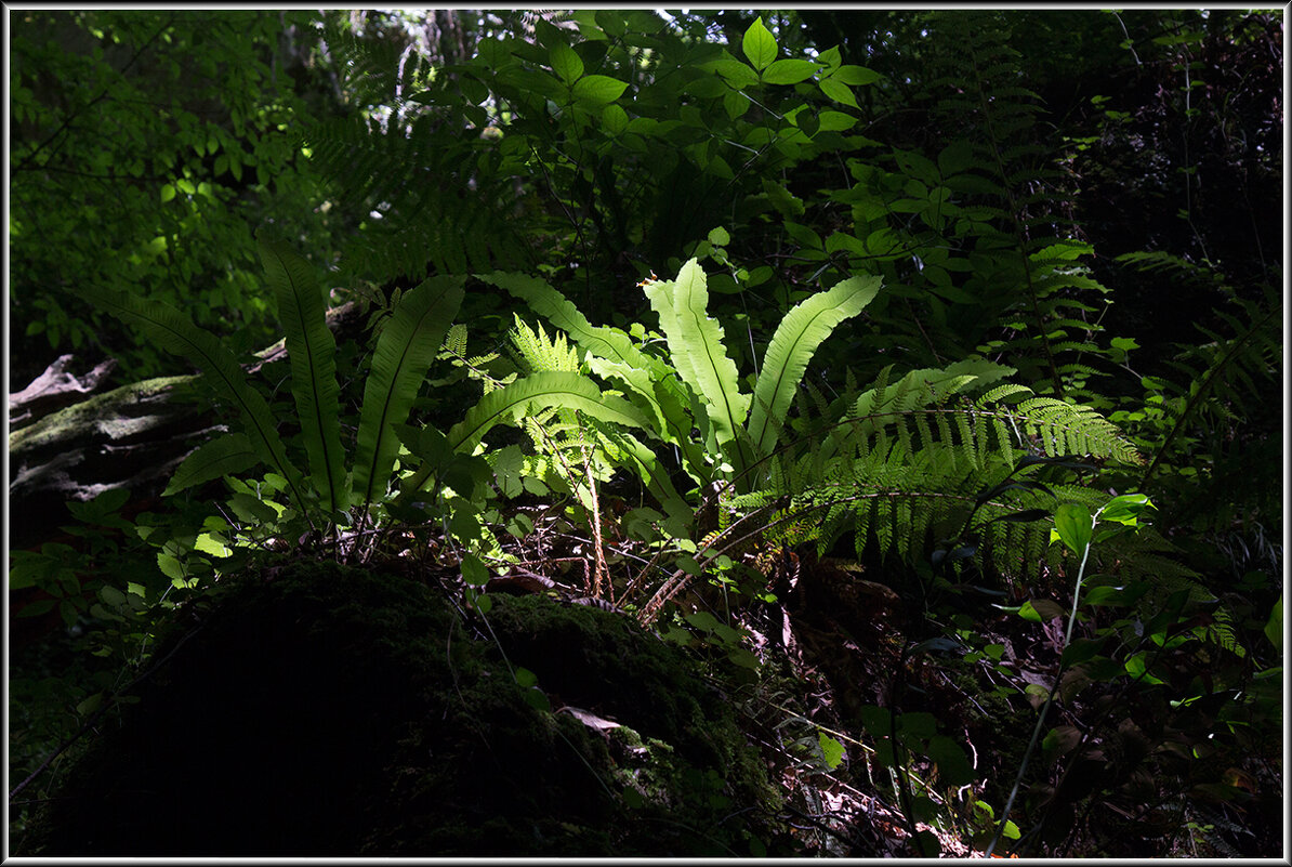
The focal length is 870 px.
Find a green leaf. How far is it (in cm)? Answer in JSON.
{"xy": [311, 367], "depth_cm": 106.8}
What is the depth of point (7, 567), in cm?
111.1
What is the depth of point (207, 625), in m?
0.945
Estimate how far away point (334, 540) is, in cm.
103.1
